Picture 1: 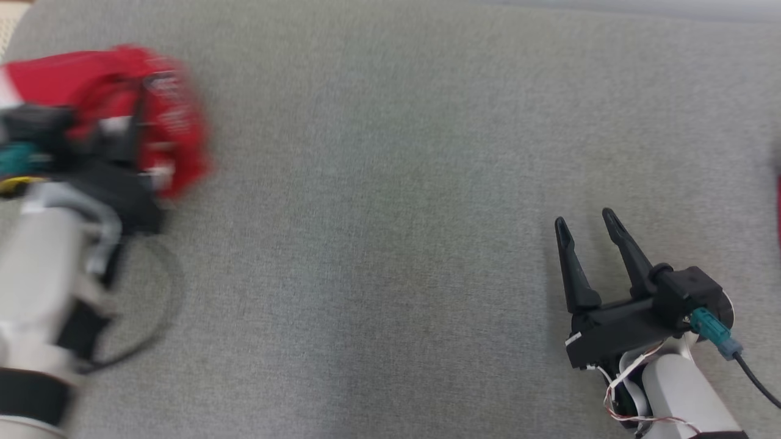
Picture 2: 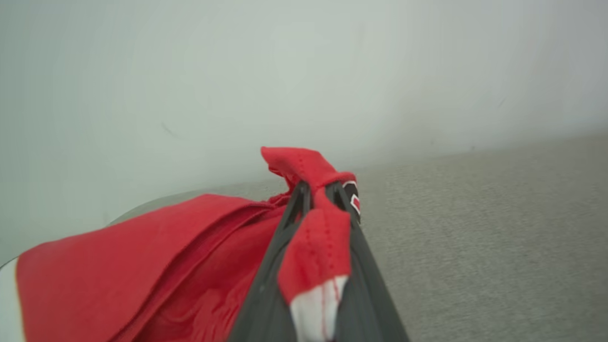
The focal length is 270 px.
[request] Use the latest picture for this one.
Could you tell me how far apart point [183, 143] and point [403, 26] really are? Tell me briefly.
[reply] About 35.1cm, straight-line.
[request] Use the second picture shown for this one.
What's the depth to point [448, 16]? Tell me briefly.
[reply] I'd say 36.3cm.
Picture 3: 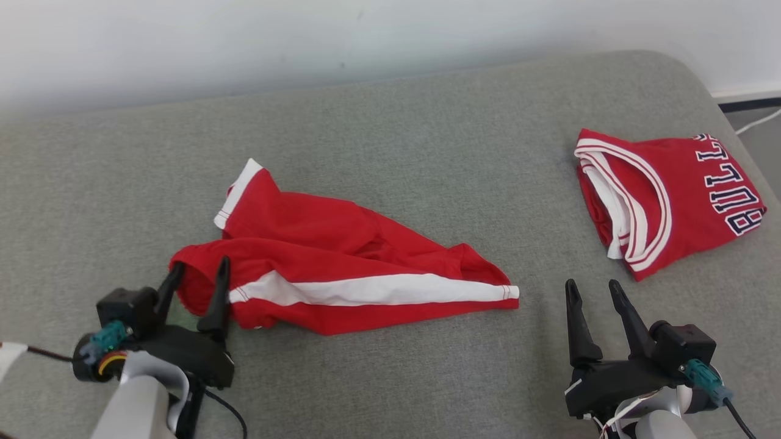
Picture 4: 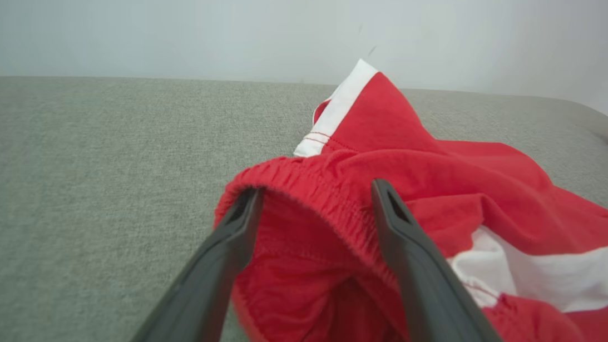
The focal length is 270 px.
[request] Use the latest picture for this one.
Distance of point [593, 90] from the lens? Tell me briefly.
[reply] About 60.9cm from the camera.
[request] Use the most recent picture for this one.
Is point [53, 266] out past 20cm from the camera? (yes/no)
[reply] No.
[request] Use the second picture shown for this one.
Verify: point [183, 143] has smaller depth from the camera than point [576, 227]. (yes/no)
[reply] No.
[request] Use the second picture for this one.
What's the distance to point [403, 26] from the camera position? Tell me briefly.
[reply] Point [403, 26] sits about 36.5cm away.
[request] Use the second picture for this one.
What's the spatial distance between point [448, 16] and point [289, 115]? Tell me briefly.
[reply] Just about 25.8cm.
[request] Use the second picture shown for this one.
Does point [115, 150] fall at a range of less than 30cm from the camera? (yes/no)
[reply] No.
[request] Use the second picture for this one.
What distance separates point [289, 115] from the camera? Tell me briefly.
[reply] I'd estimate 40.5cm.
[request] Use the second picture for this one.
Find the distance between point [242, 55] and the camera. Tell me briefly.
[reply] Somewhere near 35.9cm.
